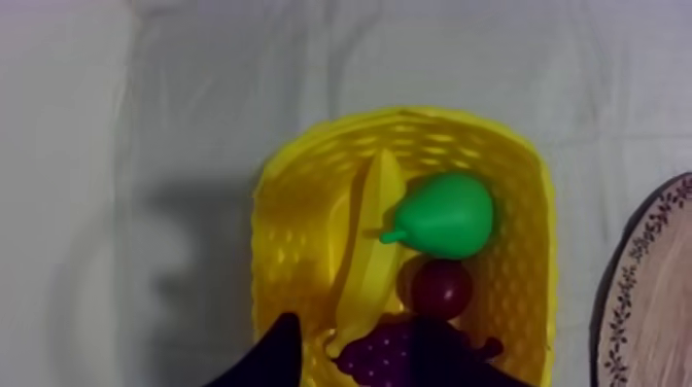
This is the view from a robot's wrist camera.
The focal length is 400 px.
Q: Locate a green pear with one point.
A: 448,214
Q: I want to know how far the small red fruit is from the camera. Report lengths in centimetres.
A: 28.2 cm.
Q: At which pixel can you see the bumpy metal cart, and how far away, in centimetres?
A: Not found.
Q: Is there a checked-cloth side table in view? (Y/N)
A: N.
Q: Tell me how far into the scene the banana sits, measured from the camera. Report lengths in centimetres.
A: 30.0 cm.
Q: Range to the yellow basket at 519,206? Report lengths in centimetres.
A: 25.5 cm.
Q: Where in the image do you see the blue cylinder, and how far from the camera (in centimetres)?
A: Not found.
